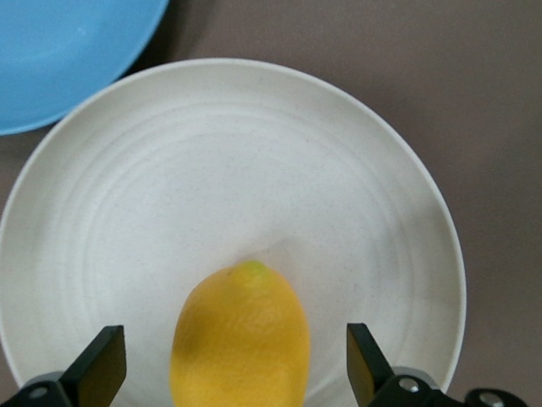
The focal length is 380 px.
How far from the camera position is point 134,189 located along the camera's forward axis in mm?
186

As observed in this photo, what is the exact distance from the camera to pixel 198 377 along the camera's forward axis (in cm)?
14.0

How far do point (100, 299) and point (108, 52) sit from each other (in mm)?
125

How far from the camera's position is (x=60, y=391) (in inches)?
4.08

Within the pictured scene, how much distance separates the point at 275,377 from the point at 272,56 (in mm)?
148

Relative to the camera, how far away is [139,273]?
195 mm

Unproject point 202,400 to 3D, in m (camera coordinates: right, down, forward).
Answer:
(-0.025, 0.073, 0.139)

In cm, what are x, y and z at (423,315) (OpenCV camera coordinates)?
(7.3, 5.4, 18.3)

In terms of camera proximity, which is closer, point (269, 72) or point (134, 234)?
point (269, 72)

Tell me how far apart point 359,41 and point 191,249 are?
136 mm

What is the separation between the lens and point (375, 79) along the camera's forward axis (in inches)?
7.51

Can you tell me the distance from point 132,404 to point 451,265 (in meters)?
0.176

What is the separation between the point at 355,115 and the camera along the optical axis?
16.2cm

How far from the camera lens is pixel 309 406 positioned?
19.8 centimetres

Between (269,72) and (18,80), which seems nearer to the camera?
(269,72)

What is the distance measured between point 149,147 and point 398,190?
0.119 meters

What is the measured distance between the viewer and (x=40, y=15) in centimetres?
18.0

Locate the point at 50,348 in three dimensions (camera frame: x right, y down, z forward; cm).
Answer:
(-11.3, 7.4, 19.0)

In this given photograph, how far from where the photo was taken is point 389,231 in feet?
0.589

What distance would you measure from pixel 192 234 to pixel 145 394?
91 millimetres
